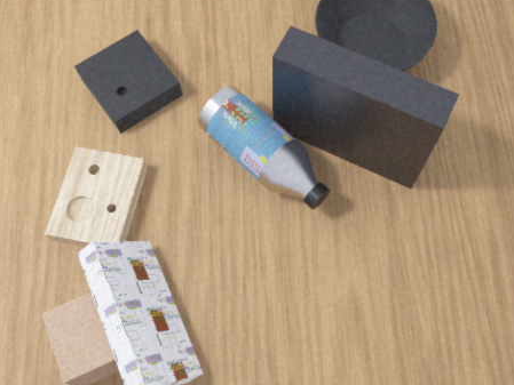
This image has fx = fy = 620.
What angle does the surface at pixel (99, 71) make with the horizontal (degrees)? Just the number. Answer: 0
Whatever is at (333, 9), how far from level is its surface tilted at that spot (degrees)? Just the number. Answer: 54
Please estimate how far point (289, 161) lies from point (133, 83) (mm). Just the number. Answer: 223
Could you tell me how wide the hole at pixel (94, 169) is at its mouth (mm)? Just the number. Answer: 13
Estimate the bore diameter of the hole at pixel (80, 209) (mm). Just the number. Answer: 31
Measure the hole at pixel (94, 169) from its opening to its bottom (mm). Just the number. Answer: 12
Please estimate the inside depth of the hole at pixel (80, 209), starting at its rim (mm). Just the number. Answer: 5
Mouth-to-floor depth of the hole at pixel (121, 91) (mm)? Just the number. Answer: 9
